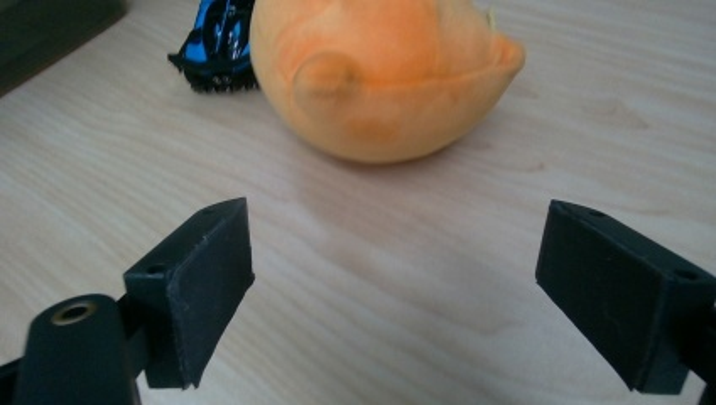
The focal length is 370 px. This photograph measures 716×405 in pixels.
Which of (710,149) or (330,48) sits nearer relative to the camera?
(330,48)

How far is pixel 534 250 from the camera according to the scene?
188mm

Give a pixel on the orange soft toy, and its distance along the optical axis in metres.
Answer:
[384, 71], 0.152 metres

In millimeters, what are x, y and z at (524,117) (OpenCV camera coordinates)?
(109, -55, 239)

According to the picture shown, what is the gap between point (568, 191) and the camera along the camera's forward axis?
8.12 inches

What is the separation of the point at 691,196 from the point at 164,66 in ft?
1.200

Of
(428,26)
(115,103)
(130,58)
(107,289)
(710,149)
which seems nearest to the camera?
(428,26)

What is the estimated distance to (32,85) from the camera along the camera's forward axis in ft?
0.950

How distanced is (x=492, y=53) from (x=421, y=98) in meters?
0.041

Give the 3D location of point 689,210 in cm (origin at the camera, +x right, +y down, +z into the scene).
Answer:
(17.8, 0.4, 19.5)

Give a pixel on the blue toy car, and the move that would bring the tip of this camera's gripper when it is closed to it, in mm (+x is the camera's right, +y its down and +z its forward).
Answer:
(218,37), offset (-108, -124, 149)

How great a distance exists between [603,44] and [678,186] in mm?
131

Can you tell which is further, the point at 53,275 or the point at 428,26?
the point at 53,275

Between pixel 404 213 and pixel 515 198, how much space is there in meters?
0.063

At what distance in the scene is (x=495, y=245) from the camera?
0.191 m

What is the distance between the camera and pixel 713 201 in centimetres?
19.7

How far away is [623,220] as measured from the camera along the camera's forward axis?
7.64 inches

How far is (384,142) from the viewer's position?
6.91 inches

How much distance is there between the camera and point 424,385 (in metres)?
0.158
